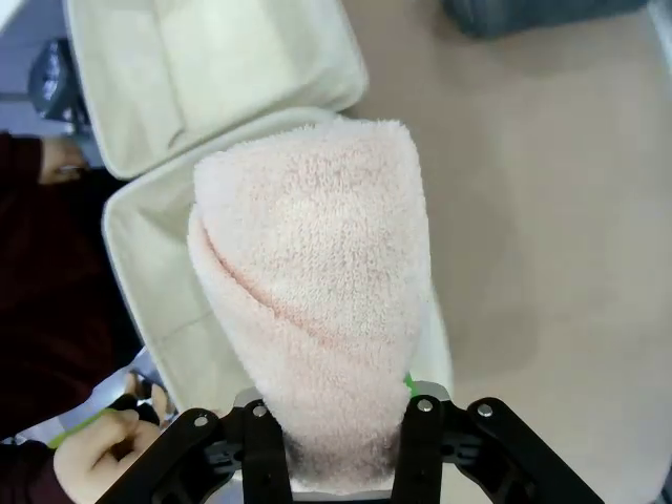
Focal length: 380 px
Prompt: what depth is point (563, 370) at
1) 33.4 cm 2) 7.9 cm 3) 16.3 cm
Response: 1

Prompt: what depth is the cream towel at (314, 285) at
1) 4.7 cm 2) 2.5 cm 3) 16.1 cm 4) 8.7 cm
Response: 4

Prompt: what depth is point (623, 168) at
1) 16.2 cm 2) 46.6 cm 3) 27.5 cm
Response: 3

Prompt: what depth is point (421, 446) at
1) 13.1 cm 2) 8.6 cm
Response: 2

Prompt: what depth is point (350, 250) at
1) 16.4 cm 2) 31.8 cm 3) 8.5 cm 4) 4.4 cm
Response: 3

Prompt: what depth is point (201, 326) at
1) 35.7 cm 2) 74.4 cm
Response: 1

